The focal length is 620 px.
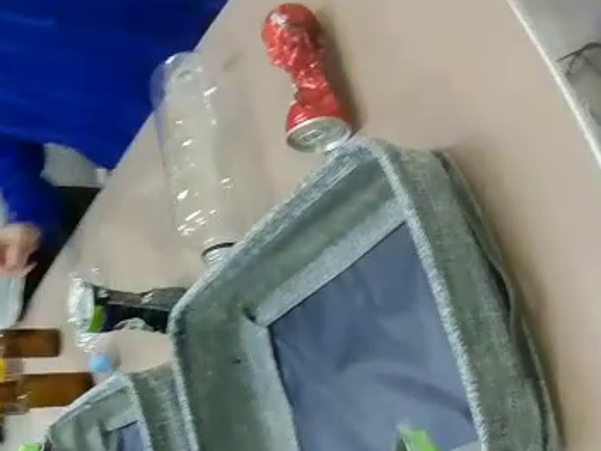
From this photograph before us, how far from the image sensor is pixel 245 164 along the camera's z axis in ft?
2.069

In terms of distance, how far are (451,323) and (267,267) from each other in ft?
0.699

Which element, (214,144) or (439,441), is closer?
(439,441)

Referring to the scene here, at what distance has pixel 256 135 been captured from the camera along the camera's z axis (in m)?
0.616

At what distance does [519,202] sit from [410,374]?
0.143 m

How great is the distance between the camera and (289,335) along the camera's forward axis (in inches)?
21.05

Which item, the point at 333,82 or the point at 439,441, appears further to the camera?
the point at 333,82

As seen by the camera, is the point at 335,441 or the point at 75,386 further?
the point at 75,386

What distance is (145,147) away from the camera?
2.678 feet

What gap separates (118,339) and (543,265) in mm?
645

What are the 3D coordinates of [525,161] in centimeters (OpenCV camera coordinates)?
(14.5, -4.3, 38.3)

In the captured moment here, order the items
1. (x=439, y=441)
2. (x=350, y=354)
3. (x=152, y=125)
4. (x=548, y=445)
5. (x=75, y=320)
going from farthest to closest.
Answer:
(x=152, y=125) → (x=75, y=320) → (x=350, y=354) → (x=439, y=441) → (x=548, y=445)

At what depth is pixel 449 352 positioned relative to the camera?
406 mm

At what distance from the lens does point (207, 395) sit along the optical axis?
52.5cm

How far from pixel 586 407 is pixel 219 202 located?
39.0 cm

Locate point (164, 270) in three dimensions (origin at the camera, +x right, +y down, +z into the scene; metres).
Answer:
(-0.165, 0.055, 0.746)

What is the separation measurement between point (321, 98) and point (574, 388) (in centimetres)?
28.2

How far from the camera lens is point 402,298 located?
0.442m

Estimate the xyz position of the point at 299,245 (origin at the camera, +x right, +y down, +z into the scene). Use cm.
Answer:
(0.0, 1.5, 47.9)

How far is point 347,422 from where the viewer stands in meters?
0.473

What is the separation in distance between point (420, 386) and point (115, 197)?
1.996 ft

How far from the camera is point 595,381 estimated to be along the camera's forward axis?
329 mm

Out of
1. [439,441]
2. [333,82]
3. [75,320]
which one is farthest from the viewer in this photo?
[75,320]
